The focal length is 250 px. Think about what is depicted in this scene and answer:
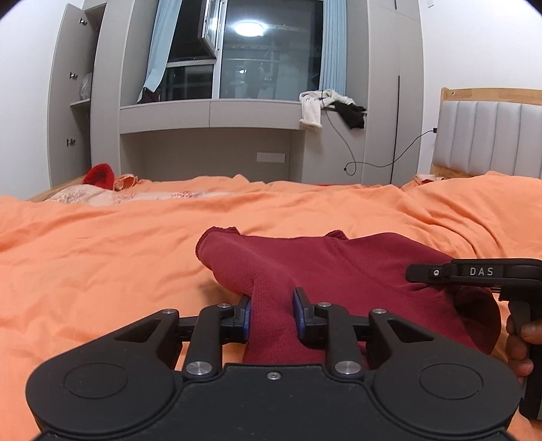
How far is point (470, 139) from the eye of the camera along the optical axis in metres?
1.019

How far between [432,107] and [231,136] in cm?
171.1

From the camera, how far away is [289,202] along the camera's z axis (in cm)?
57.1

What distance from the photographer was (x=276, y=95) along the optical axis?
2.275 metres

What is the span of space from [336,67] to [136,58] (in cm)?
170.9

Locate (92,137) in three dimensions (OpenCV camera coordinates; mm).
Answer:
(-1385, -709, 1415)

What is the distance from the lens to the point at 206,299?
0.825 ft

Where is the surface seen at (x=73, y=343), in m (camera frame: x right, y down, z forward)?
(-0.169, 0.091, 0.142)

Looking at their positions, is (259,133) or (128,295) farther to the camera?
(259,133)

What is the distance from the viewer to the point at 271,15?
6.271 feet

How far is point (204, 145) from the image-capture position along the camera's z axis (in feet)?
6.716

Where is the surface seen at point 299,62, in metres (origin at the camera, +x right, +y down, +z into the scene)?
(0.218, -1.749, 2.183)

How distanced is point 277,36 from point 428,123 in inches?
67.16

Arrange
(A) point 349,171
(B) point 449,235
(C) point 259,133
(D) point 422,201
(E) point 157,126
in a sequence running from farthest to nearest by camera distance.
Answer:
(C) point 259,133 > (A) point 349,171 > (E) point 157,126 > (D) point 422,201 > (B) point 449,235

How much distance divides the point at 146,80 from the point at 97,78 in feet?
1.382

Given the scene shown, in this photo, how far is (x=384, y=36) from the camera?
1.416 metres

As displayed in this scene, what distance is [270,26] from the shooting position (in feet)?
6.466

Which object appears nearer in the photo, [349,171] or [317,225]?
[317,225]

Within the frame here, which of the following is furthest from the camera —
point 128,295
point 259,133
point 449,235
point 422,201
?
point 259,133

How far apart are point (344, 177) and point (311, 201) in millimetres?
1323

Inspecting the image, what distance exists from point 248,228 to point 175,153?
76.98 inches

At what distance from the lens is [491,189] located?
46.1cm

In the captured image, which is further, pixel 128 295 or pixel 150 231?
pixel 150 231
